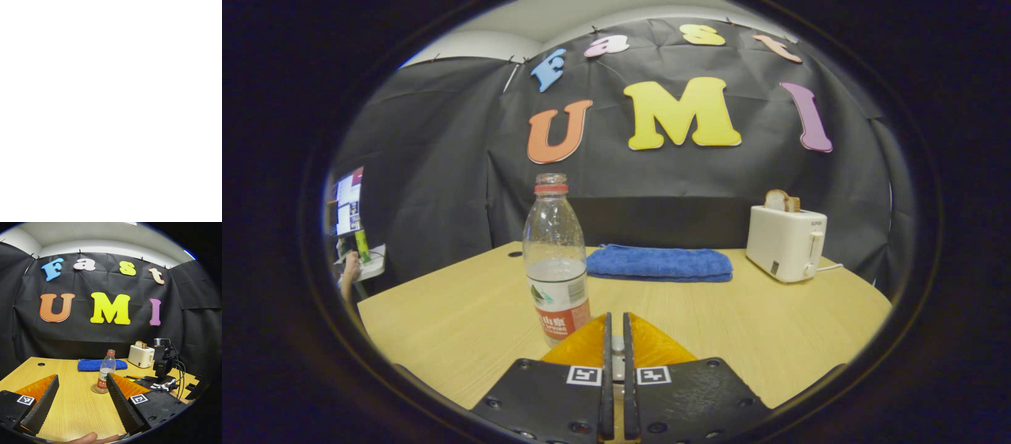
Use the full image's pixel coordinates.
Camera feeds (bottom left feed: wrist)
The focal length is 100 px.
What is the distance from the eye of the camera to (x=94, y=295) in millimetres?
755

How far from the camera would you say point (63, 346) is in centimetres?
67.4

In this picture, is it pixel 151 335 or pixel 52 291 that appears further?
pixel 151 335

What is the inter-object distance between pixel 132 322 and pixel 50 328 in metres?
0.679

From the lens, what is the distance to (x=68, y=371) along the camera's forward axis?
483 mm

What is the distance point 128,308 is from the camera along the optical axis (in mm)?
831

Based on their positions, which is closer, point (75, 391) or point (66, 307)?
point (75, 391)

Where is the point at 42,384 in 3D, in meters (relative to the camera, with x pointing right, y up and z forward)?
(-0.081, -0.077, 0.086)

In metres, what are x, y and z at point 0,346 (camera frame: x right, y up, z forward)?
(-0.778, -0.108, 0.357)

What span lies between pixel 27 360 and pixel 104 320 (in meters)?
0.680

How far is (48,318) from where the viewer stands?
64.2 centimetres

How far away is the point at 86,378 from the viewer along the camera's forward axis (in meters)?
0.448

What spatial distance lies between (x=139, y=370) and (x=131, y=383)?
0.561 metres

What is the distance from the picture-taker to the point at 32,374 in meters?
0.346

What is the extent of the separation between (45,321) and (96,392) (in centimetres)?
66.1

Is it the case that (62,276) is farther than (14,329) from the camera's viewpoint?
Yes

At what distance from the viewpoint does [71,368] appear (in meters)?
0.536
